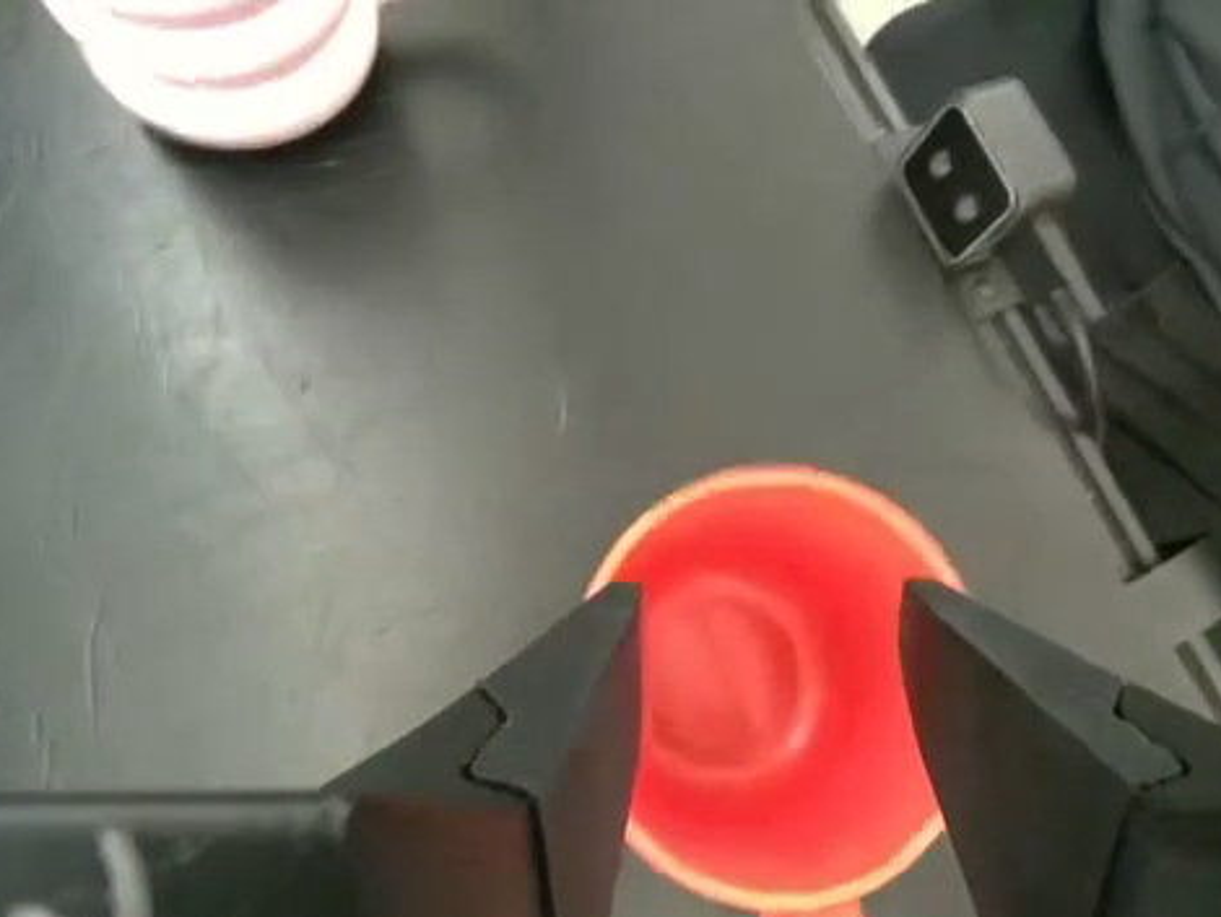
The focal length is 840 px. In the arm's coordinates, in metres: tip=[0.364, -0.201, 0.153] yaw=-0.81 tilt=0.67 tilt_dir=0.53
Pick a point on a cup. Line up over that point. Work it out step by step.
Cup: pixel (235, 74)
Going straight down, the gripper lands at: (644, 690)
Offset right in the image ≈ -0.126 m
Offset up in the image ≈ 0.169 m
Image right, in the arm's axes = (cos(yaw), sin(yaw)) = (cos(-0.81), sin(-0.81)) = (0.689, -0.724)
Image up, in the arm's axes = (-sin(yaw), cos(yaw)) = (0.724, 0.689)
Move = offset right * image right + offset up * image up = -0.126 * (0.689, -0.724) + 0.169 * (0.724, 0.689) = (0.036, 0.208) m
Target = tip + move = (0.364, -0.201) + (0.036, 0.208) = (0.400, 0.007) m
Length of the move = sqrt(0.036^2 + 0.208^2) = 0.211 m
Lined up already (within 0.02 m)? 0.211 >= 0.02, so no
